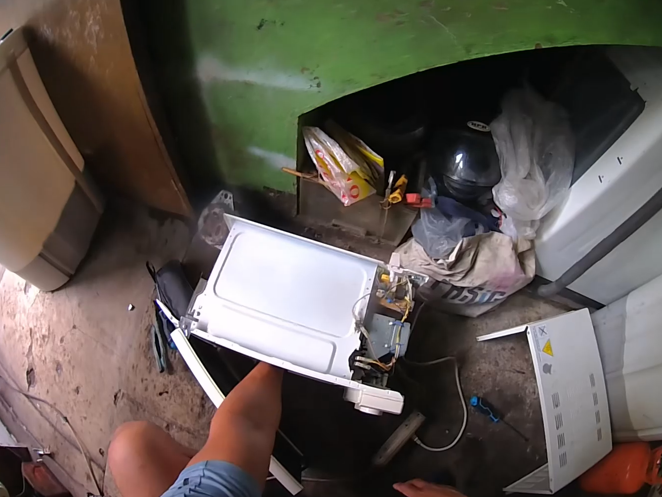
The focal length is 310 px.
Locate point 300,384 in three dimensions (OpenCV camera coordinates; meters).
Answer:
(-0.078, 0.327, 0.682)

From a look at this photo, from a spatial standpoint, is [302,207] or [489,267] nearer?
[489,267]

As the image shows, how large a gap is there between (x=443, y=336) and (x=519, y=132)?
1.931 feet

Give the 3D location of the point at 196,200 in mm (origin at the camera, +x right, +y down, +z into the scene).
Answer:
(-429, -151, 890)

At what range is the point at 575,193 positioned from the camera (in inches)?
20.91

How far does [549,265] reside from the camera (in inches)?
27.40

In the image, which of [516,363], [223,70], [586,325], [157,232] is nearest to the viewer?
[223,70]

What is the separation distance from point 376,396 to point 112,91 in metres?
0.839

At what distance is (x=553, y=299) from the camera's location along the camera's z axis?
884 millimetres

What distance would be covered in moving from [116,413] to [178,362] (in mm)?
262

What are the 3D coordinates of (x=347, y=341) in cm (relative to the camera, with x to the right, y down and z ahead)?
(3.0, 17.4, 55.3)

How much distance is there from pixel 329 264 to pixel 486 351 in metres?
0.569

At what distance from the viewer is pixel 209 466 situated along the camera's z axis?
0.242 m

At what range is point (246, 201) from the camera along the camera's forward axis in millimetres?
902

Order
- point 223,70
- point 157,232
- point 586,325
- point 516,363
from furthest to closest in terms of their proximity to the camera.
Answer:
point 157,232 > point 516,363 > point 586,325 > point 223,70

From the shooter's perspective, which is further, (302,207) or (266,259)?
(302,207)

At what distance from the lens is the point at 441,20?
31.7 centimetres

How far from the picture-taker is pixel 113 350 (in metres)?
0.687

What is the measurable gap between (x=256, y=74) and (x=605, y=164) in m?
0.751

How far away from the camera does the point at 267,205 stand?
88.6cm

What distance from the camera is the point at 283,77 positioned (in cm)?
49.7

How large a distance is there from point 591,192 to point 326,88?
60.2 centimetres

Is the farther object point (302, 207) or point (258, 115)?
point (302, 207)
